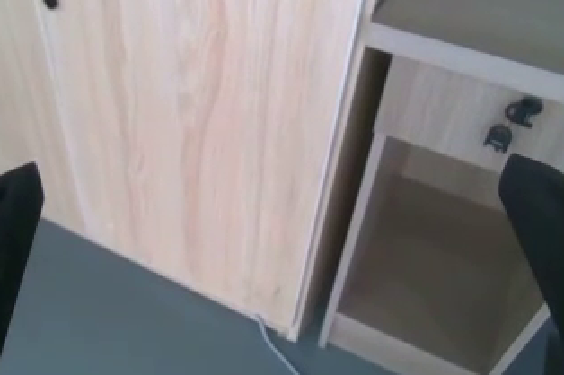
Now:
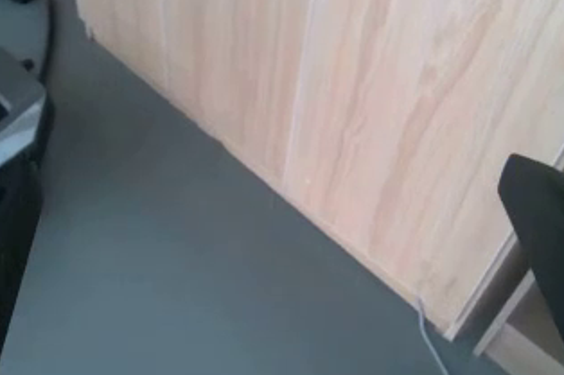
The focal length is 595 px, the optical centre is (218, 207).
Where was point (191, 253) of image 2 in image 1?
[10, 337]
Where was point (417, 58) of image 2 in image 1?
[169, 88]
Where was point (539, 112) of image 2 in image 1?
[297, 120]
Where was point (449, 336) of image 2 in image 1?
[293, 337]
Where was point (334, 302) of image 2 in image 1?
[174, 340]
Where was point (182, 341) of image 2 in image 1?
out of view
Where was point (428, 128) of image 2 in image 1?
[204, 153]
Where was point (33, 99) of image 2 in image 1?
out of view
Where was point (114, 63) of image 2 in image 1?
out of view
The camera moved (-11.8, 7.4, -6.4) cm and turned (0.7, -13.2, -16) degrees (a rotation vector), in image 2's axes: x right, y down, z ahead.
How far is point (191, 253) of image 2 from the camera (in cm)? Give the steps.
In image 1: (10, 337)
Lens distortion: small
Without the rotation = (10, 337) rotated by (-0.7, 13.2, 16) degrees = (126, 296)
Disparity in x = 126 − 191 = -65 px
Pixels from centre = 126 − 218 = -92 px
Depth = (focal length × move right − pixels from centre × move ahead) / disparity = (595 × (-11.8) − (-92) × (-6.4)) / (-65) = (-7021 − 588.8) / (-65) = -7609.8 / (-65) = 117.1 cm
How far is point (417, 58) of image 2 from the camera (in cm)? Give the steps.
In image 1: (169, 88)
Lens distortion: small
Without the rotation = (169, 88) rotated by (-0.7, 13.2, 16) degrees = (339, 104)
Disparity in x = 339 − 417 = -78 px
Pixels from centre = 339 − 218 = 121 px
Depth = (focal length × move right − pixels from centre × move ahead) / disparity = (595 × (-11.8) − 121 × (-6.4)) / (-78) = (-7021 − (-774.4)) / (-78) = -6246.6 / (-78) = 80.1 cm
